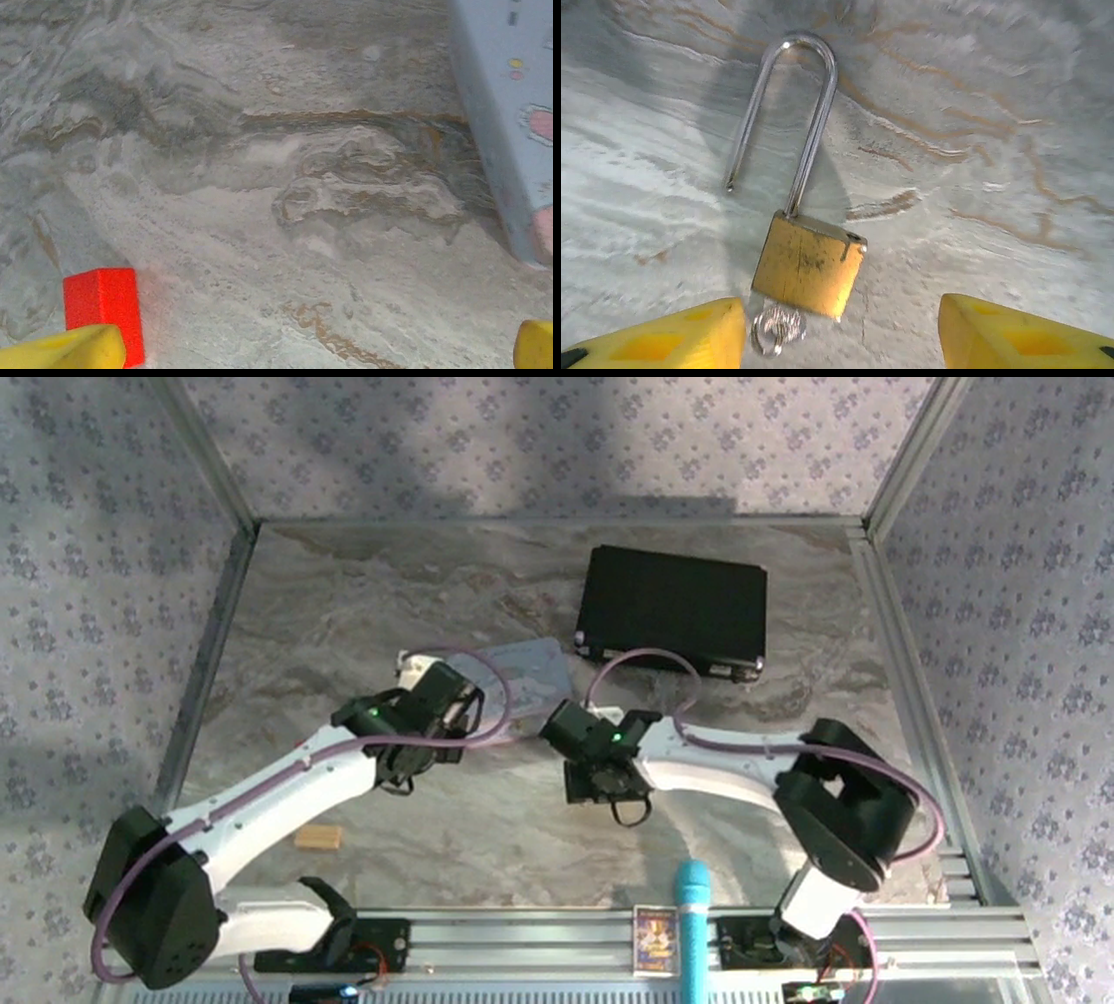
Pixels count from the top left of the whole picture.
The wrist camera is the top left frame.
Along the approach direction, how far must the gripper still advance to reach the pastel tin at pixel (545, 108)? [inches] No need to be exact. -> It's 2 in.
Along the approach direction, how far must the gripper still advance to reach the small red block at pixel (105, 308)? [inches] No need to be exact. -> It's 4 in.
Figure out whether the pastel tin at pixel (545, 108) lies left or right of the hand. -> The answer is right.
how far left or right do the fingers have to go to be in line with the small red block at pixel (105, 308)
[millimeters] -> From here, 122 mm left.
